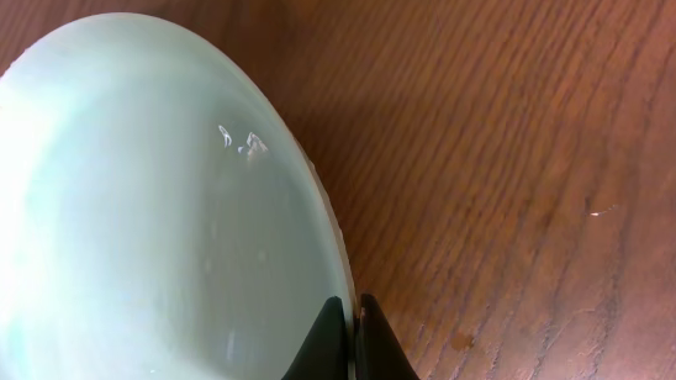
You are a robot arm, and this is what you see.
which is deeper the point at (659,310) or the point at (12,273)
The point at (12,273), it's more distant.

How far away from the viewer does the point at (539,279) sit? No need to be exact.
That's 14cm.

Find the depth of the point at (52,359). No need to be exact.
Somewhere near 16cm.

